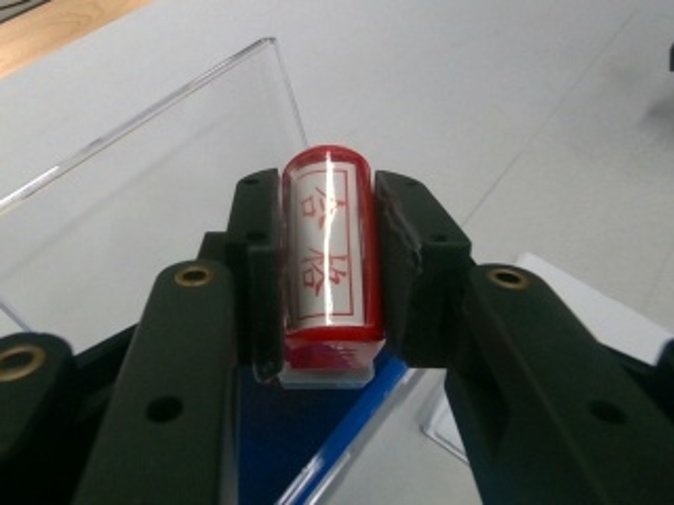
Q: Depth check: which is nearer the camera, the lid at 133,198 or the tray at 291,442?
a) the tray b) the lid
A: a) the tray
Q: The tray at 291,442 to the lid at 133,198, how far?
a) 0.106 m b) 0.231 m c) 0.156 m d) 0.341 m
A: c) 0.156 m
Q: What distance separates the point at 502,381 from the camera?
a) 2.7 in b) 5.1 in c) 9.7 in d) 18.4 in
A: a) 2.7 in
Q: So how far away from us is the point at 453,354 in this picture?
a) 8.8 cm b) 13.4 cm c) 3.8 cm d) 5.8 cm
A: a) 8.8 cm
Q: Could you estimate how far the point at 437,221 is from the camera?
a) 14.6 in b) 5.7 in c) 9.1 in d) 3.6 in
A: d) 3.6 in
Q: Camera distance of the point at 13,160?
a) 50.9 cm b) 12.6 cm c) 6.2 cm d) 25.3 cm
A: d) 25.3 cm
